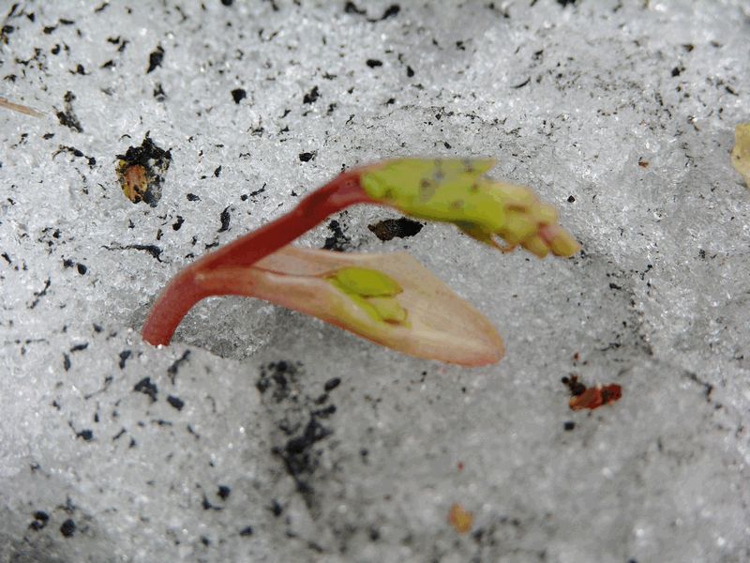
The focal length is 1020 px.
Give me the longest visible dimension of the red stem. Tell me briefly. About 2.6 centimetres, I think.
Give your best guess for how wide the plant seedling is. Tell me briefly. It measures about 1.8 centimetres.
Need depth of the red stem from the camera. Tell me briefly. Maybe 10.0 centimetres.
